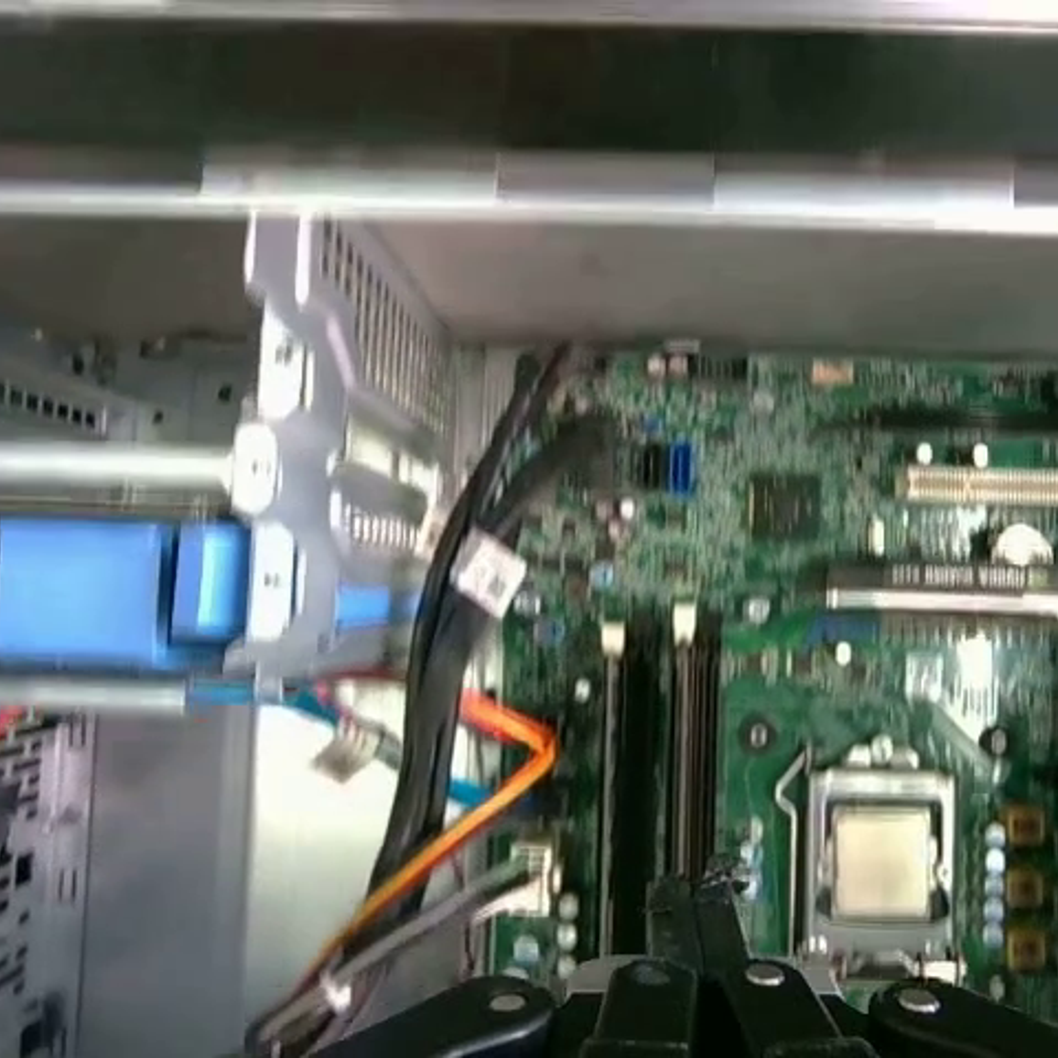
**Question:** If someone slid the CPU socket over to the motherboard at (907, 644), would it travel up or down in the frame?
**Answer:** Up

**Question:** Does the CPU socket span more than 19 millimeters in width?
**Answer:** Yep

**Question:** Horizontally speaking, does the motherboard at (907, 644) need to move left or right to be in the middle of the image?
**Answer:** Left

